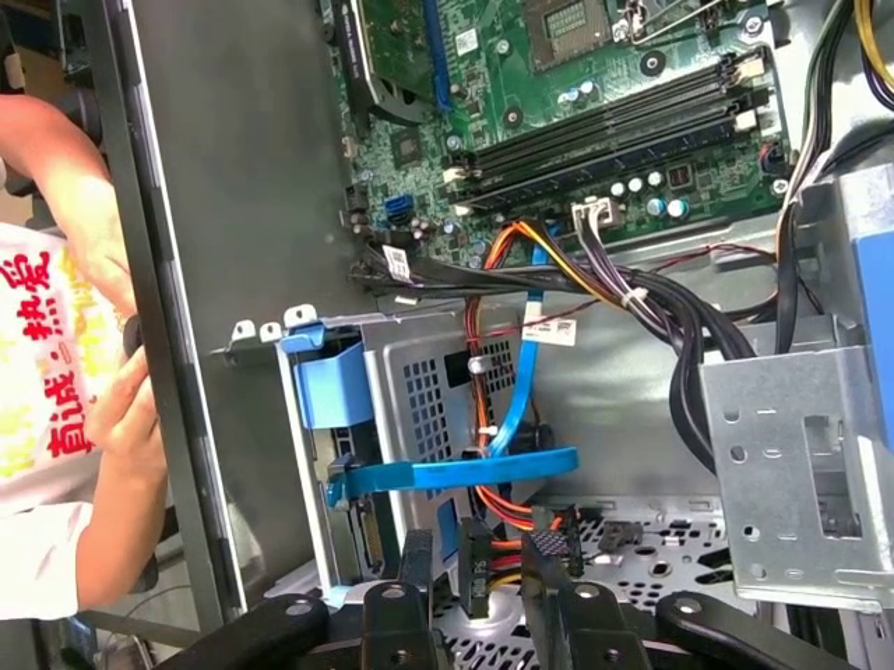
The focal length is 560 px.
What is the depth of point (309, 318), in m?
0.21
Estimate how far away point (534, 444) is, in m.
0.29
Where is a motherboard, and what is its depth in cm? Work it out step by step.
Pixel: (492, 112)
Endpoints: (342, 134), (785, 134)
Apparent size = 785 - 342 = 443 px
Real size ≈ 25.6 cm
Distance = focal length · real size / apparent size = 560 · 25.6 / 443 = 32.4 cm
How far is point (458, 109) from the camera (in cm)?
32.3
